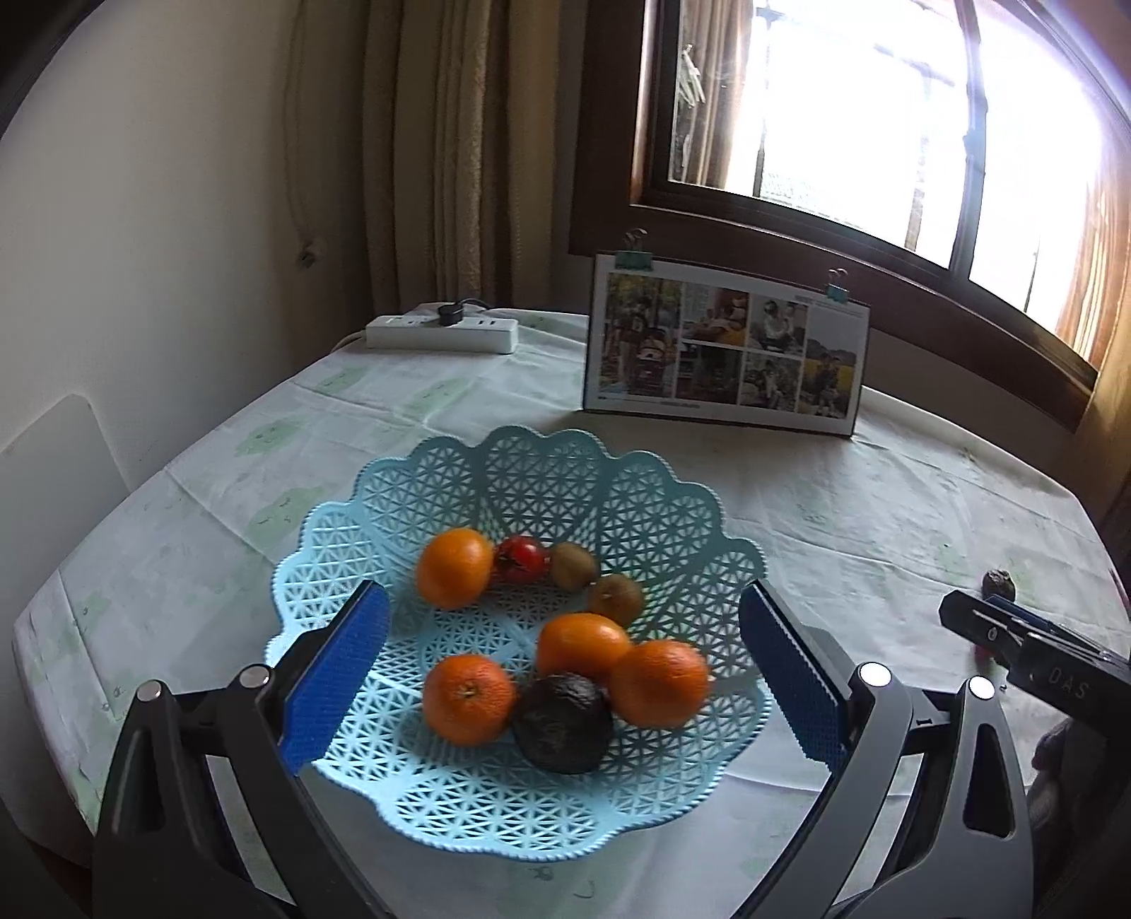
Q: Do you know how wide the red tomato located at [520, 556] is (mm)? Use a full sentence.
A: The width of the red tomato located at [520, 556] is 27 millimeters.
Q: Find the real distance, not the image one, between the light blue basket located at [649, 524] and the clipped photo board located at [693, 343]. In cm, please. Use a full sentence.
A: The clipped photo board located at [693, 343] lies at a distance from the light blue basket located at [649, 524] of about 20.6 centimeters.
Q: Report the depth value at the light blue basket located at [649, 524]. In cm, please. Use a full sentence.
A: The range from the camera to the light blue basket located at [649, 524] is 23.5 centimeters.
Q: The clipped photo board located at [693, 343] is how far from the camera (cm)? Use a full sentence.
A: Measured from the camera, the clipped photo board located at [693, 343] is 36.7 centimeters away.
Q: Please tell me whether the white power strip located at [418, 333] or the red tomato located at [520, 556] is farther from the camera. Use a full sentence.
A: Of the two, the white power strip located at [418, 333] and the red tomato located at [520, 556], the farther is the white power strip.
